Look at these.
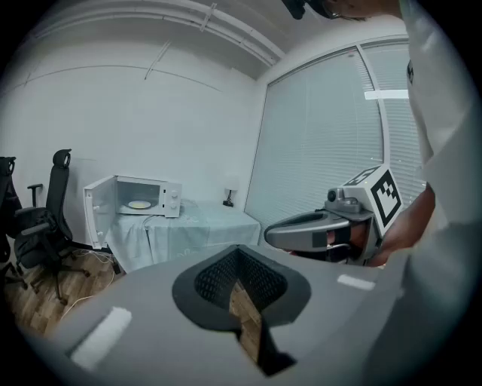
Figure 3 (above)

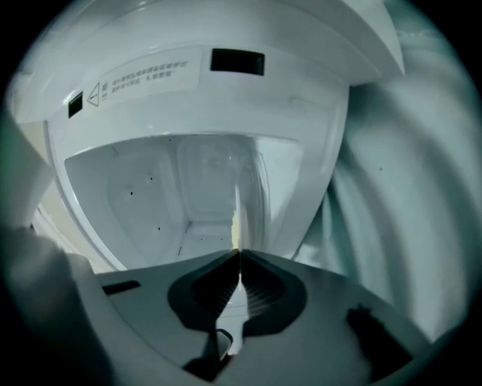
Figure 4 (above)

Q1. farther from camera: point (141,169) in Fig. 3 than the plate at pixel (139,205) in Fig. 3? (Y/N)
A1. Y.

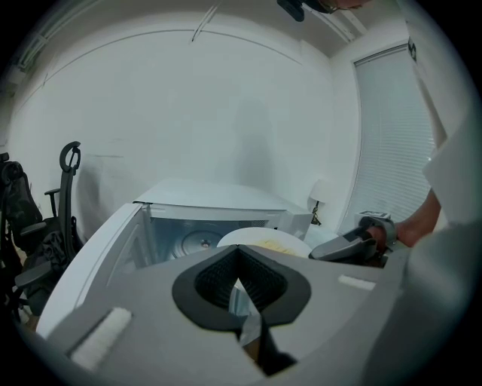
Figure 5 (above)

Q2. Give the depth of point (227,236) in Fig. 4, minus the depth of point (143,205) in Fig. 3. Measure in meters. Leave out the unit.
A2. -0.30

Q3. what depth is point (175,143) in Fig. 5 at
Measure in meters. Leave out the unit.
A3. 0.57

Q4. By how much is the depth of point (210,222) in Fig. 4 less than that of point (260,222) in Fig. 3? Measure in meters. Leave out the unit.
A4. 0.69

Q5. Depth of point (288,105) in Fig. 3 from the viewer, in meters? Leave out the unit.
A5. 0.87

